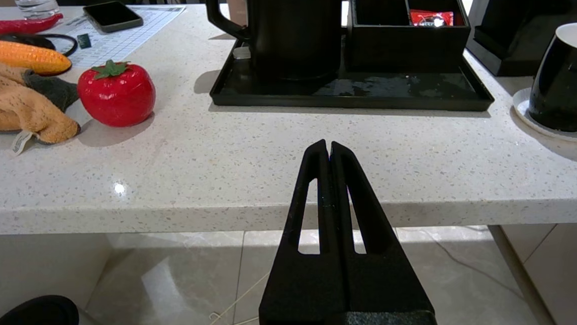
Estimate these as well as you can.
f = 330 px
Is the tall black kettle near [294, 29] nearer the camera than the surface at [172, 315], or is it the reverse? tall black kettle near [294, 29]
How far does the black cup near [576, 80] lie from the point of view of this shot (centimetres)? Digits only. 32.1
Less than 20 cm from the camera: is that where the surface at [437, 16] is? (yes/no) no
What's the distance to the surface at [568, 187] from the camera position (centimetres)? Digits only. 30.6
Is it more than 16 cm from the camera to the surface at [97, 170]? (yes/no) yes
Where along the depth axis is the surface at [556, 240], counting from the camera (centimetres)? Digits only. 98.9
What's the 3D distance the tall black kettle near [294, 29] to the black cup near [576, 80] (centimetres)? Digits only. 31.8
